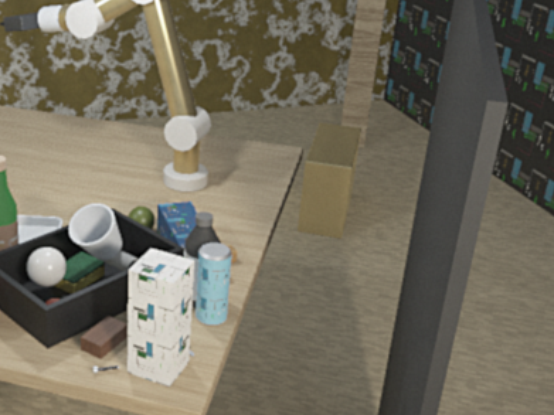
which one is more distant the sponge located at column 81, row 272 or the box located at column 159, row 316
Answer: sponge
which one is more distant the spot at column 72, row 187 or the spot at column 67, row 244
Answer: spot at column 72, row 187
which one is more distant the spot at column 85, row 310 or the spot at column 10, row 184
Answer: spot at column 10, row 184
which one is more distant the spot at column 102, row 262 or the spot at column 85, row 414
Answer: spot at column 85, row 414
